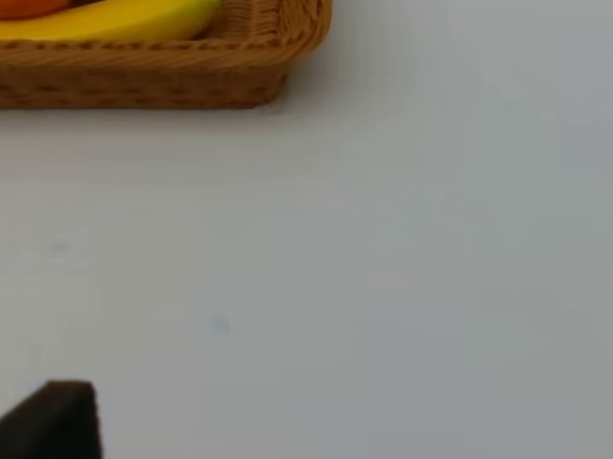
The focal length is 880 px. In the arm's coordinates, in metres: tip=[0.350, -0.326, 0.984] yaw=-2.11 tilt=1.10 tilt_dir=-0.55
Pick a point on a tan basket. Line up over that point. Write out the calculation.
Tan basket: pixel (91, 77)
Spot straight below the gripper: below the picture
Gap right in the picture ≈ -0.155 m
Gap up in the picture ≈ 0.330 m
Picture right, in the arm's axes = (cos(yaw), sin(yaw)) = (cos(-2.11), sin(-2.11)) = (-0.513, -0.858)
Picture up, in the arm's axes = (-sin(yaw), cos(yaw)) = (0.858, -0.513)
Move = gap right × picture right + gap up × picture up = -0.155 × (-0.513, -0.858) + 0.330 × (0.858, -0.513) = (0.363, -0.036) m
Goal = tip + move = (0.350, -0.326) + (0.363, -0.036) = (0.713, -0.362) m
Distance to move = √(0.363² + (-0.036)²) = 0.365 m
Already lined up (within 0.02 m)? 0.365 ≥ 0.02, so no
